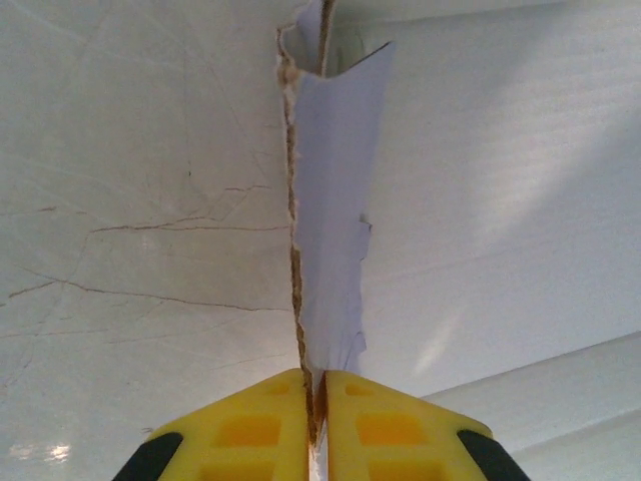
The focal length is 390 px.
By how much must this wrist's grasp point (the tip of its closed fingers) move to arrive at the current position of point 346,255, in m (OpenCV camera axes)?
(0.007, -0.032, 0.004)

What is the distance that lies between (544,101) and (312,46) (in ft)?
0.191

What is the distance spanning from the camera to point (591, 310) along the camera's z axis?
150mm

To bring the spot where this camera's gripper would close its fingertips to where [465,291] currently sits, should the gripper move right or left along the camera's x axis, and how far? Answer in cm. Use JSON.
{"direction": "right", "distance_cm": 4.6}

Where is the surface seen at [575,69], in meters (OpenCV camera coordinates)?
(0.060, -0.040, 0.089)

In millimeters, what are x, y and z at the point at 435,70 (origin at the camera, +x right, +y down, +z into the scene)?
(25, -35, 81)

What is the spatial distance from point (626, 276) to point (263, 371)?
5.32 inches

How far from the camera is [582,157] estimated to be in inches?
4.13

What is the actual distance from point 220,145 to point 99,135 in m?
0.021

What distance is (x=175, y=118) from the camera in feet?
0.237

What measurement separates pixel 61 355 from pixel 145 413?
0.032m

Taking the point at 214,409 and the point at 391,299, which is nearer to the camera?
the point at 214,409

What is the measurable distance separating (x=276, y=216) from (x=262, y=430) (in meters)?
0.044

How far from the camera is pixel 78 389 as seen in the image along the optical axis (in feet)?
0.334

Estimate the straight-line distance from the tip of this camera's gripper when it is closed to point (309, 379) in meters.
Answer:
0.013

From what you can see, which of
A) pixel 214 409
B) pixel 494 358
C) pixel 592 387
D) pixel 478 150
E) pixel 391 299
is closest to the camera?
pixel 214 409

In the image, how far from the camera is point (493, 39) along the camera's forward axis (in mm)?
80

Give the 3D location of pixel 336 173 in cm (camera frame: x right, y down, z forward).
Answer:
(0.4, -1.4, 8.0)

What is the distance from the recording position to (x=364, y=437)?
7.0cm

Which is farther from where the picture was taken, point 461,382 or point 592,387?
point 592,387

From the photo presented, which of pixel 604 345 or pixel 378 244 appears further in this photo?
pixel 604 345

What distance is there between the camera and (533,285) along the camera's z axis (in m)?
0.131

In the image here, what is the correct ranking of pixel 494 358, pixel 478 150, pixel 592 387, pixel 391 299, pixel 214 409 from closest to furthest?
pixel 214 409 < pixel 478 150 < pixel 391 299 < pixel 494 358 < pixel 592 387

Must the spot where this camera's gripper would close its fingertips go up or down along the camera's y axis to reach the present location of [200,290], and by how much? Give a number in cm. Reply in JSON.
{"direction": "up", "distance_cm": 2.3}

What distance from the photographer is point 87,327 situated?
9.2cm

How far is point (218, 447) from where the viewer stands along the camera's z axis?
0.199 feet

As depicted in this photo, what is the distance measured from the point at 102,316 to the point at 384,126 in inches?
3.05
